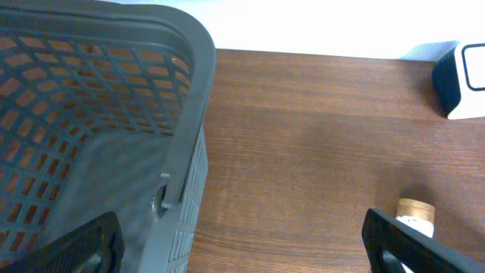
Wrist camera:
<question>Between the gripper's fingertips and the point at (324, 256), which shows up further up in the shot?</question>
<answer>The gripper's fingertips are further up in the shot.</answer>
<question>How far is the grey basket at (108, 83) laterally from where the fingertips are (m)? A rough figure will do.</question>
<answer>0.18 metres left or so.</answer>
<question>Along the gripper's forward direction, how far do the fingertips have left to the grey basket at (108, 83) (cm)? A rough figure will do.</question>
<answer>Roughly 25 centimetres ahead of the tips.</answer>
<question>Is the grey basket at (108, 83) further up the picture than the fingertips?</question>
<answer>Yes.</answer>
